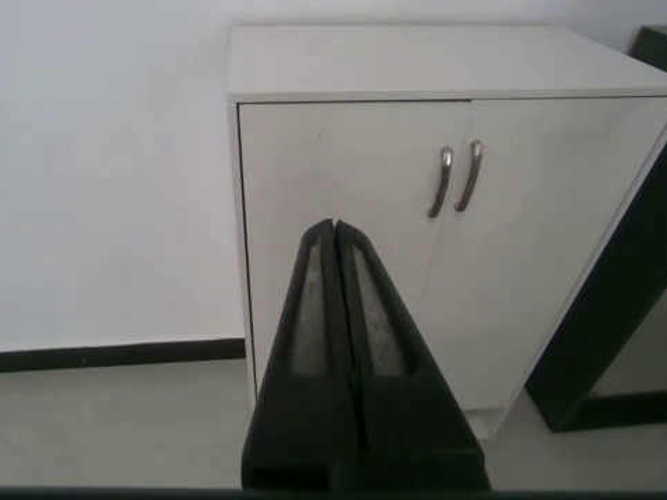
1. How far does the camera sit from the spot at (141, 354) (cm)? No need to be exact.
Approx. 104cm
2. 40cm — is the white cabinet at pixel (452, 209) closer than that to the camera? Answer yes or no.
No
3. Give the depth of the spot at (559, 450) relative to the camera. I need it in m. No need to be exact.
Approx. 1.03m
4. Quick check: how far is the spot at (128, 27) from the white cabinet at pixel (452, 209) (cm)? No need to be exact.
Approx. 52cm
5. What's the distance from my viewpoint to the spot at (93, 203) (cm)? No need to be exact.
Approx. 78cm
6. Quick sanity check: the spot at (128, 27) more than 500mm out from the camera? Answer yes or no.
Yes
